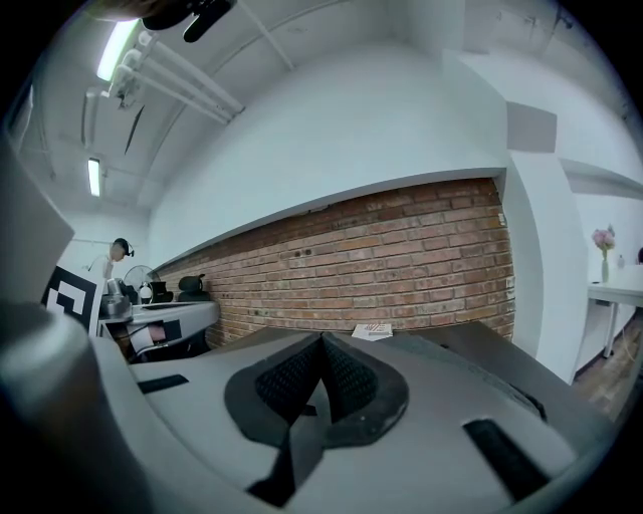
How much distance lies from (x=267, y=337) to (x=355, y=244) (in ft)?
2.241

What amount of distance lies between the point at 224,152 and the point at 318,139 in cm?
98.1

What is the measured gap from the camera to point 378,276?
68.5 centimetres

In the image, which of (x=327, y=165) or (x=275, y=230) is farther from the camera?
(x=275, y=230)

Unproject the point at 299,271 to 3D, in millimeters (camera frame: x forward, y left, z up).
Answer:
(848, 132, -73)

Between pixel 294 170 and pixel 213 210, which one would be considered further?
pixel 213 210

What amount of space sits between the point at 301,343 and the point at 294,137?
1.030m

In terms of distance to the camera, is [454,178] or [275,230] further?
[275,230]

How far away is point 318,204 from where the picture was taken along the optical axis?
0.728 meters

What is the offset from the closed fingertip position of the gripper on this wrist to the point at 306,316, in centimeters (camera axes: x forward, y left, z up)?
(71.2, 8.4, -27.4)

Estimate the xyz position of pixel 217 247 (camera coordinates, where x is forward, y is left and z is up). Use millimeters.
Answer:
(1194, 944, 101)

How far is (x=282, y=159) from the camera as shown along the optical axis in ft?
2.527

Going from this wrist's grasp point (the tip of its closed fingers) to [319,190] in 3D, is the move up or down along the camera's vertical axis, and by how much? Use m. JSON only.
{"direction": "up", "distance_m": 0.373}

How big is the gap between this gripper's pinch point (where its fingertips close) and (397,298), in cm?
65.4

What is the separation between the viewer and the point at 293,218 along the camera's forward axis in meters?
0.881

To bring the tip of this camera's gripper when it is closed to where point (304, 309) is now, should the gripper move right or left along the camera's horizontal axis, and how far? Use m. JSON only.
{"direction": "left", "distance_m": 0.096}

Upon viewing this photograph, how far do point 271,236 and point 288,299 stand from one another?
1.358ft

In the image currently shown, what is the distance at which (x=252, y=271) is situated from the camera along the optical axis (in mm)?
997

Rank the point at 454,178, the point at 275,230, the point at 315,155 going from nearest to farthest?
1. the point at 454,178
2. the point at 315,155
3. the point at 275,230

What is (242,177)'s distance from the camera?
2.948 ft

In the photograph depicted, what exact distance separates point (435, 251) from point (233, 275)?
4.306ft

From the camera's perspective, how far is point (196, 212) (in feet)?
3.771

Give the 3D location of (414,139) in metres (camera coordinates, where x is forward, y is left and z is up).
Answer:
(0.510, -0.407, 0.535)

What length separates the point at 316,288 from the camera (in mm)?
802

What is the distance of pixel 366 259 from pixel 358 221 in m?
0.195

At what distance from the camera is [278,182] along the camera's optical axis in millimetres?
767

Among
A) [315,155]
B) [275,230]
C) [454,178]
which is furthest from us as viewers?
[275,230]
